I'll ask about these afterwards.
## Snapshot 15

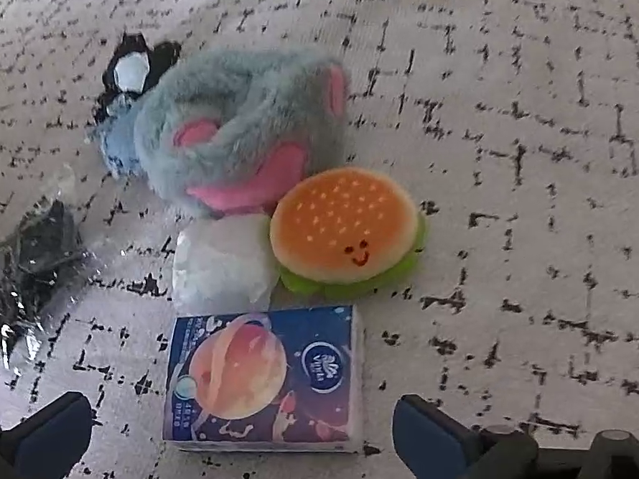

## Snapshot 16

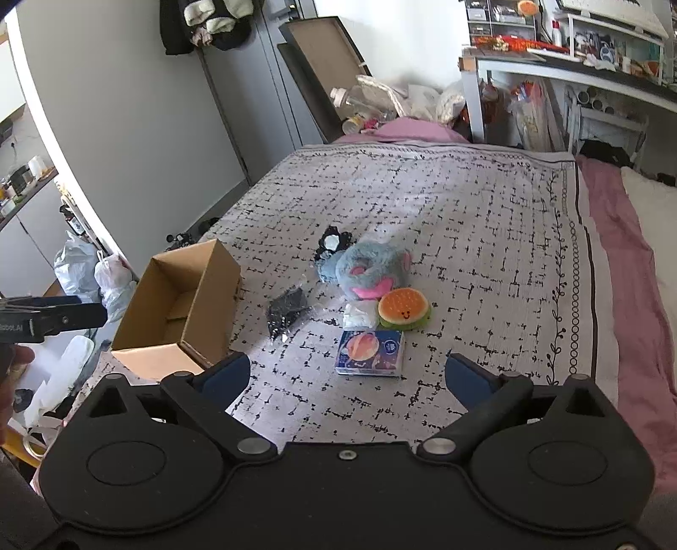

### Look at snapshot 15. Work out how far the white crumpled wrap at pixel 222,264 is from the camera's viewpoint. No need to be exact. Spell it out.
Two hundred seventeen millimetres

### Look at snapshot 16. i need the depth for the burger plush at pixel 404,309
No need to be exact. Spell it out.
Three hundred sixty-four millimetres

